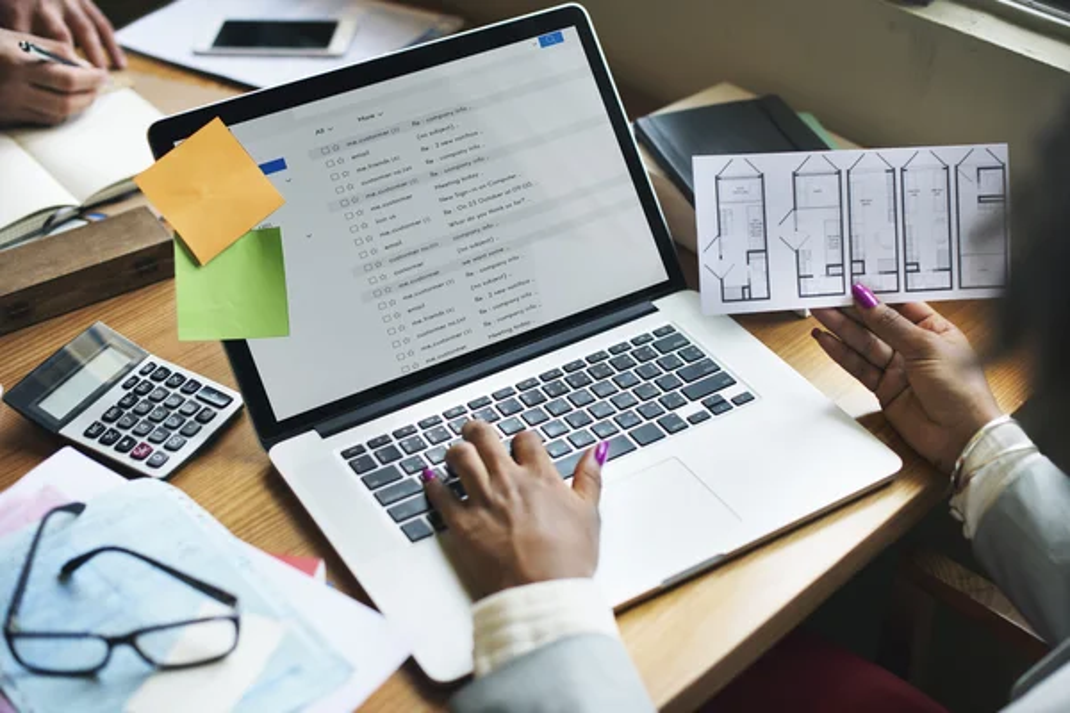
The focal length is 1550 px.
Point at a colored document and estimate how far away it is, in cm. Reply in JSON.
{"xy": [851, 227], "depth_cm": 109.3}
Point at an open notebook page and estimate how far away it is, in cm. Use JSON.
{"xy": [95, 145], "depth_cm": 126.8}
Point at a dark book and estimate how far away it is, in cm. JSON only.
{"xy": [723, 134], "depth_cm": 120.8}
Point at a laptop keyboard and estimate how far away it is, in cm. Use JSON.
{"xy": [559, 414], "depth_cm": 103.1}
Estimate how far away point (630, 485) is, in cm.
99.0
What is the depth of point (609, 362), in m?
1.062
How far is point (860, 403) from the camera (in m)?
1.065
